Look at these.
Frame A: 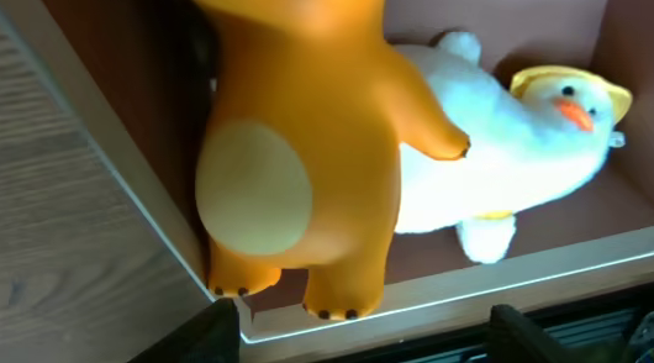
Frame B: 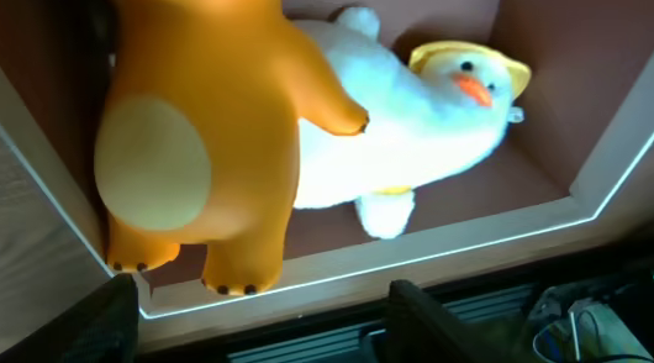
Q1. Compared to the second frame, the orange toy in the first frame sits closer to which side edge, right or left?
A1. right

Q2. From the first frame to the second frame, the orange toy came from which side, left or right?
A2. right

